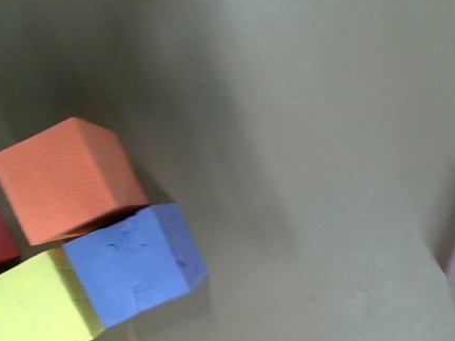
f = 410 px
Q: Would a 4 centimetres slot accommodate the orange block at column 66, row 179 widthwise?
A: no
